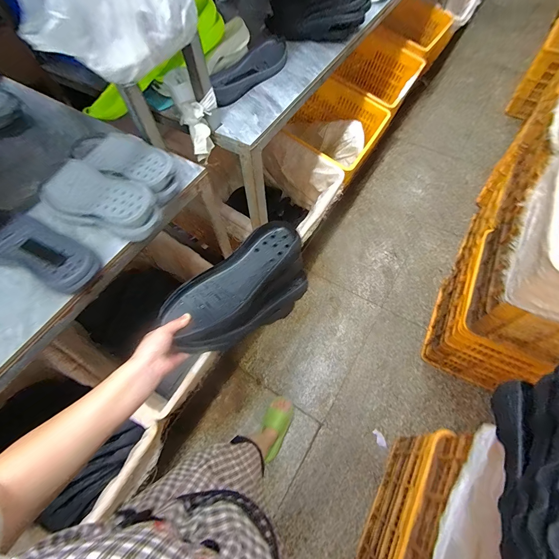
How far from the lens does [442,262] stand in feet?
5.275

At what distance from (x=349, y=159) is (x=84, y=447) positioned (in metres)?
1.528

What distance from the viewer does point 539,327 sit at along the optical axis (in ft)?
2.852

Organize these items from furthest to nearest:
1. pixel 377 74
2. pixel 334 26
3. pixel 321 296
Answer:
pixel 377 74 → pixel 321 296 → pixel 334 26

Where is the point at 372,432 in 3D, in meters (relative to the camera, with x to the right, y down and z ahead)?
(0.377, 0.617, 1.224)

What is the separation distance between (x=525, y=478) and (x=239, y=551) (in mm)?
350

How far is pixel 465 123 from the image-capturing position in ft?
7.264

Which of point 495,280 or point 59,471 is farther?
point 495,280

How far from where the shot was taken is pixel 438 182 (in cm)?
190.5

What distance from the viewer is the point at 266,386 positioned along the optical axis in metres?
1.341

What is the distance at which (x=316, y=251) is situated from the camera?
1.665 metres

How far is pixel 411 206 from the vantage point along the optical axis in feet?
5.967

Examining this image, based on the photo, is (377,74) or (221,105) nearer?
(221,105)

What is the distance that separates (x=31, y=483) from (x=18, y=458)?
32mm

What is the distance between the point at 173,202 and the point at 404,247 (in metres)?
1.372

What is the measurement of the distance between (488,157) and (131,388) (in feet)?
8.026

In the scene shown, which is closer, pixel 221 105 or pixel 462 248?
pixel 221 105

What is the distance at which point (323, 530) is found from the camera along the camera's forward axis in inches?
42.60

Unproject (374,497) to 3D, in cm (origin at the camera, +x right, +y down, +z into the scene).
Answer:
(34.8, 80.1, 111.2)

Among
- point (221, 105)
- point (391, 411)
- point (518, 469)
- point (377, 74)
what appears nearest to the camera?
point (518, 469)

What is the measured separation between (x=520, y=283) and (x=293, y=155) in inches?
37.22

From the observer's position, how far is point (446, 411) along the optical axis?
124.7 cm

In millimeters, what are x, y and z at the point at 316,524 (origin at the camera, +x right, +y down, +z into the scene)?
(135, 884, 1093)
